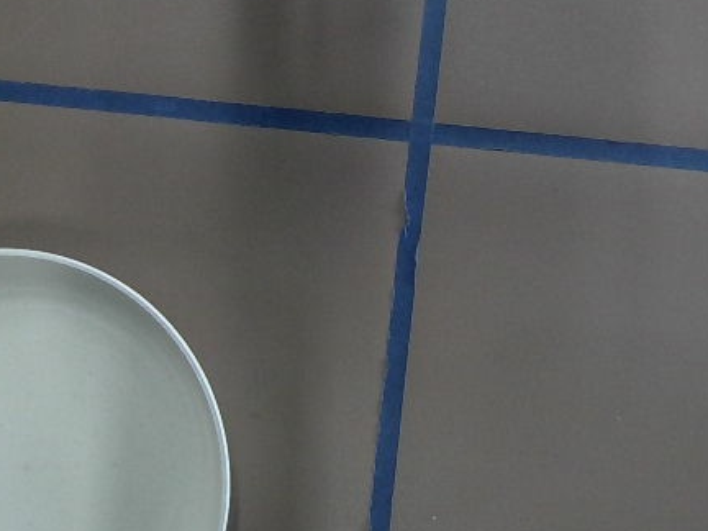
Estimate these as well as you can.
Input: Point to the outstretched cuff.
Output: Outstretched cuff not visible
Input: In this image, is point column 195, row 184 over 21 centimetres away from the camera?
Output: Yes
